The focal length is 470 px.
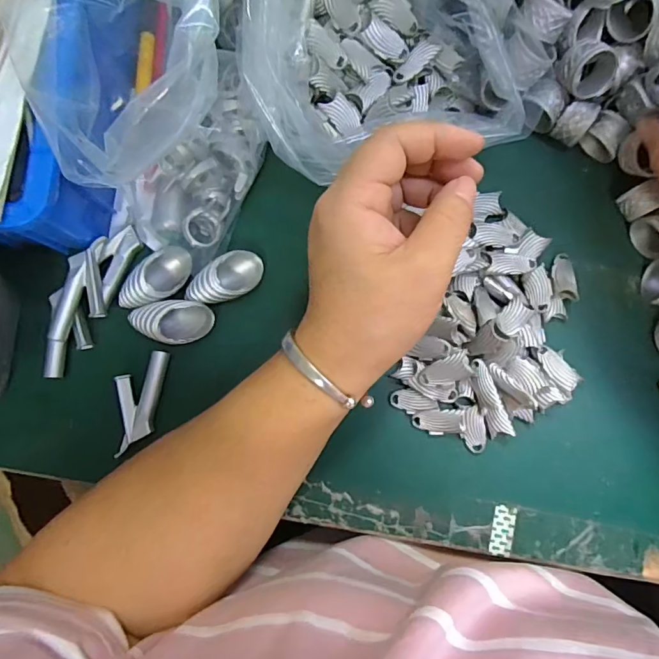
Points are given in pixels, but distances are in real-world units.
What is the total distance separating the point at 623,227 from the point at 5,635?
1.232 ft

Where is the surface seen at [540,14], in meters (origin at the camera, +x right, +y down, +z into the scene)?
(0.113, -0.169, 0.252)

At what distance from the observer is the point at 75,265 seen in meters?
0.273

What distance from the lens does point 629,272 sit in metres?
0.292

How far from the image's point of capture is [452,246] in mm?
194

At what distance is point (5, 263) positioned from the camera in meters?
0.273

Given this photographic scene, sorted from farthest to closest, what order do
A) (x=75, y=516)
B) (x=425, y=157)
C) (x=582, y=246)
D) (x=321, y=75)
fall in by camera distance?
(x=582, y=246) > (x=321, y=75) > (x=75, y=516) > (x=425, y=157)

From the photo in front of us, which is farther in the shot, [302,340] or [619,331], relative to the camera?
[619,331]

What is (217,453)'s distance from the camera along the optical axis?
217mm

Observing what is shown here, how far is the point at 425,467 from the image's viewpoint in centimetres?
27.9

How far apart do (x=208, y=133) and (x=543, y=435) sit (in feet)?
0.874

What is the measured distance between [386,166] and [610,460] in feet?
0.723

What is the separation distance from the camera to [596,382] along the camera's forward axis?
282 millimetres

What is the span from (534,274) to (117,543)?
0.264 meters

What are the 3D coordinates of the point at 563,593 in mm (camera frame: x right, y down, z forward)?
(125, 141, 250)

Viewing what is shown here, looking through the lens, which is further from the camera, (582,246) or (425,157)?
(582,246)

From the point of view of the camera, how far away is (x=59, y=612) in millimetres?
195

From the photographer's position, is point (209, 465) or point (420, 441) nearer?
point (209, 465)

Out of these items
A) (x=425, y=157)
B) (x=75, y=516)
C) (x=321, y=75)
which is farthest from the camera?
(x=321, y=75)

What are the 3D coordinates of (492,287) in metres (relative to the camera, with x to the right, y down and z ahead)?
(0.097, -0.025, 0.279)

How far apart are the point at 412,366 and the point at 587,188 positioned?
0.162 metres

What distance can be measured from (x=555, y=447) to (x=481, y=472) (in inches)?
1.85

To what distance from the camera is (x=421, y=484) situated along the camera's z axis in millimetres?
278
